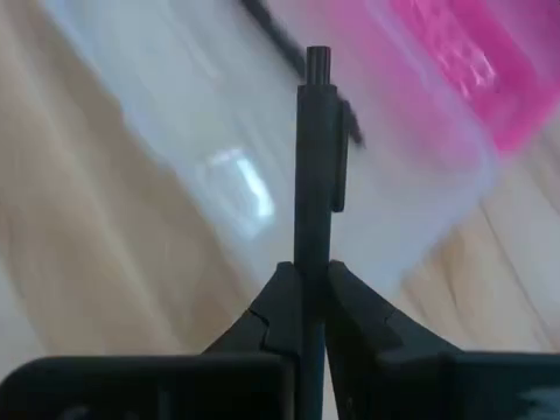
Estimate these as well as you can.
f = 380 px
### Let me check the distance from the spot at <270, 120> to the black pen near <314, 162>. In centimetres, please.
10.4

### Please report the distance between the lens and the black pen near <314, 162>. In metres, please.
0.098

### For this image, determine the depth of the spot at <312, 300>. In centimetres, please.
9.2

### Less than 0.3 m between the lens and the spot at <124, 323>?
yes

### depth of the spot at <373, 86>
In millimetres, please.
207

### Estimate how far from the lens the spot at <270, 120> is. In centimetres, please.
19.5

